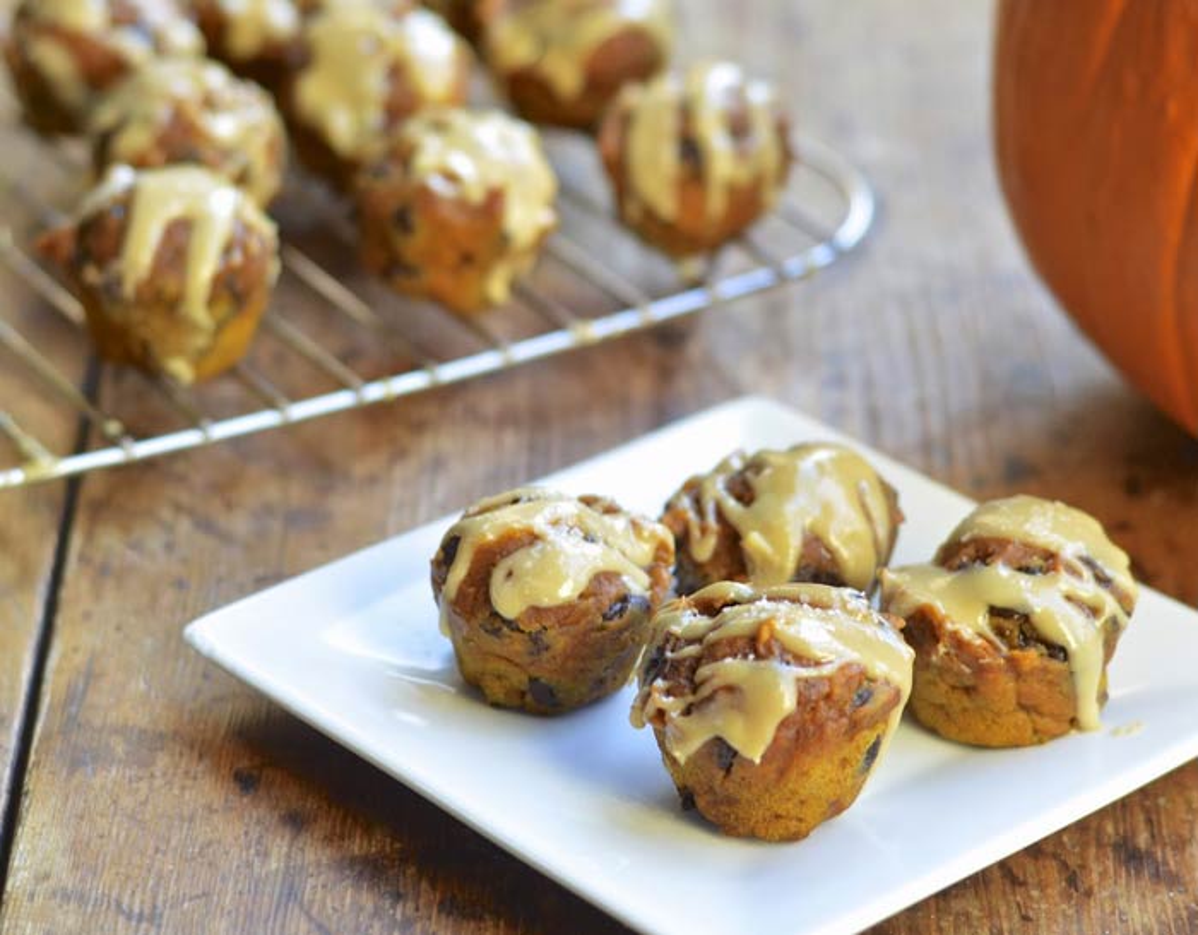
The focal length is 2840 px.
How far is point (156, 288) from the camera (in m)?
0.644
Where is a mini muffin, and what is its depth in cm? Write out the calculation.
Position in the image: (772, 702)
Endpoints: (659, 747), (906, 644)
Size in pixels = √((906 − 659)² + (747 − 644)²) = 268 px
Actual size ≈ 4.8 cm
Depth = focal length × actual size ÷ size in pixels = 2840 × 4.8 ÷ 268 = 50.9 cm
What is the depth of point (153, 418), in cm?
69.0
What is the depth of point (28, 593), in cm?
61.3
